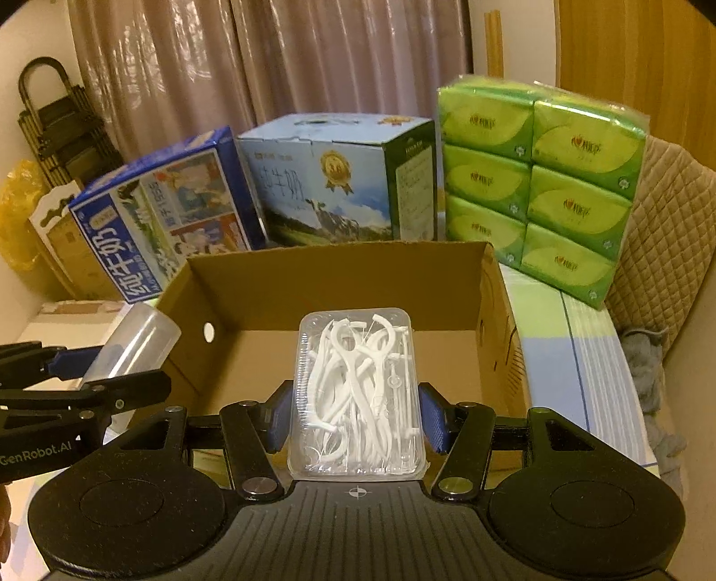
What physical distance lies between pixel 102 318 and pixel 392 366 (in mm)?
1250

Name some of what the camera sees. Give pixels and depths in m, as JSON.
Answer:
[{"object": "open cardboard box", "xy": [340, 291], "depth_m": 0.360}, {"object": "checked tablecloth", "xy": [582, 358], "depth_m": 0.328}]

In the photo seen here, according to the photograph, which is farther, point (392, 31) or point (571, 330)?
point (392, 31)

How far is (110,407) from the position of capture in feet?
0.37

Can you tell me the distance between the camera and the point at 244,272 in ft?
1.16

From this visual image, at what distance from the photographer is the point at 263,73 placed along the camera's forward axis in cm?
102.4

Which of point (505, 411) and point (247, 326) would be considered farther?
point (247, 326)

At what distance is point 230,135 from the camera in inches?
16.07

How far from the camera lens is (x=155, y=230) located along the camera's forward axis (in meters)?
0.43

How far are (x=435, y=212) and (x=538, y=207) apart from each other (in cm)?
15.5

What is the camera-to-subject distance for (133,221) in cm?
40.7

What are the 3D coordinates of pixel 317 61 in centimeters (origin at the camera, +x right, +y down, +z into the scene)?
(-15.8, -99.4, 106.4)

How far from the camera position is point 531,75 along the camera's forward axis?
1.481 ft

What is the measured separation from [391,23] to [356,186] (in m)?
1.01

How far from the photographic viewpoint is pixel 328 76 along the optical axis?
1.10 m

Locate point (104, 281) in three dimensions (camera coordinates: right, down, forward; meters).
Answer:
(-0.956, -0.105, 1.000)

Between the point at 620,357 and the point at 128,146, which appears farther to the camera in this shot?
the point at 128,146

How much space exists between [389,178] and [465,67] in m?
1.02
